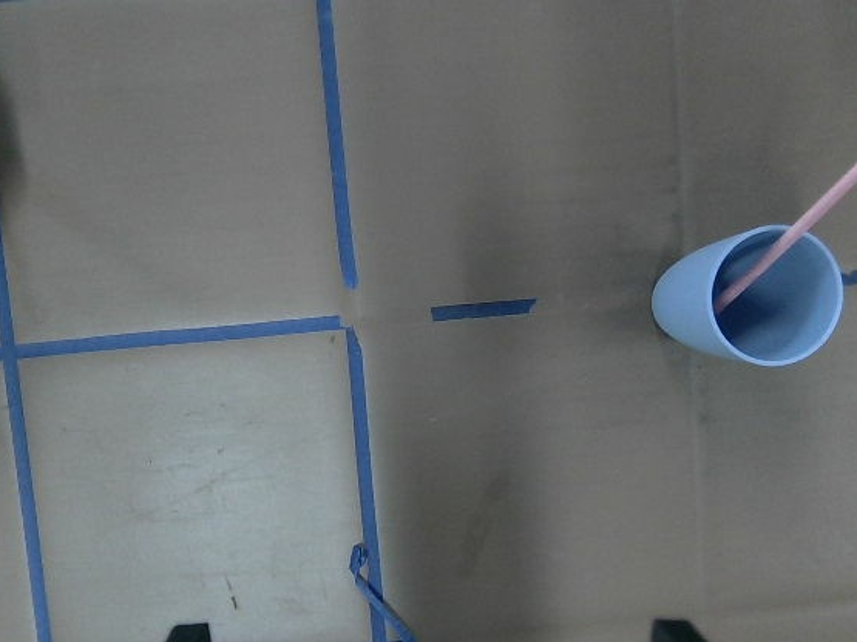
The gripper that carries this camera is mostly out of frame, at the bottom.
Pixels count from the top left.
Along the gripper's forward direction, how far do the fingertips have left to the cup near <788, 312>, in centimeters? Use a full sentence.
Along where the gripper points, the separation between its tips and the cup near <788, 312> is 28.3 cm.
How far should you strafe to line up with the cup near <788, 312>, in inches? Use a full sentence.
To line the gripper up with the cup near <788, 312>, it needs to move 9.4 in right.
